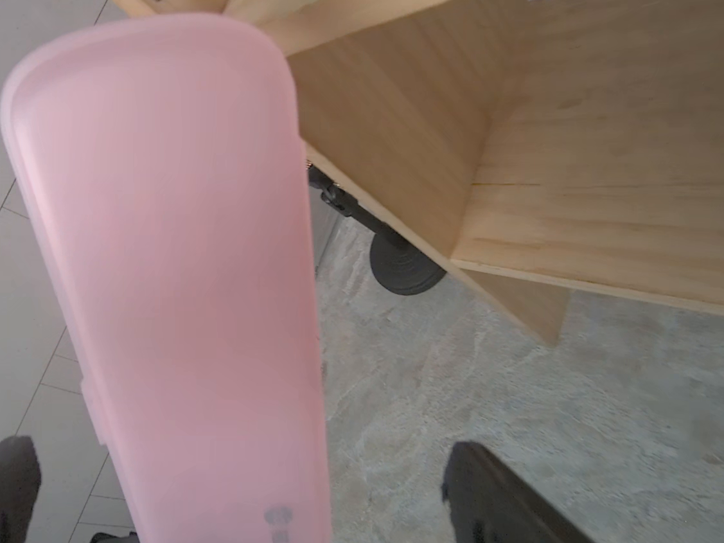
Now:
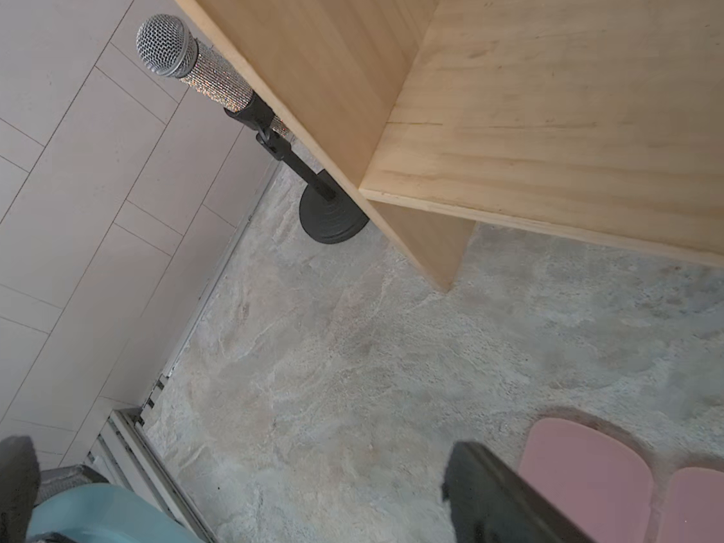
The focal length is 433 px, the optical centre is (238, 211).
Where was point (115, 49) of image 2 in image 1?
hidden
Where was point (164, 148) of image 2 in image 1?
hidden
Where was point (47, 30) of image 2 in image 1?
hidden
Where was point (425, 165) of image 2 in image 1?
[525, 231]
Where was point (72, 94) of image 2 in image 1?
hidden
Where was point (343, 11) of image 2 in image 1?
[417, 84]
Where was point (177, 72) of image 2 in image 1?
hidden
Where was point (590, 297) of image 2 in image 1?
out of view
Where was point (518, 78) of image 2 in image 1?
[625, 128]
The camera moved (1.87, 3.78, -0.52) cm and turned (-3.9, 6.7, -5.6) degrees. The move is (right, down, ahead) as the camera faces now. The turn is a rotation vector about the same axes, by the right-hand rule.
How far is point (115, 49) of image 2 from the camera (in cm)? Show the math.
Same point in image 1: hidden, so can't triangulate
Depth ≈ 59.4 cm
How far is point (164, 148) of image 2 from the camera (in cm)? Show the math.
Same point in image 1: hidden, so can't triangulate
Depth ≈ 67.0 cm
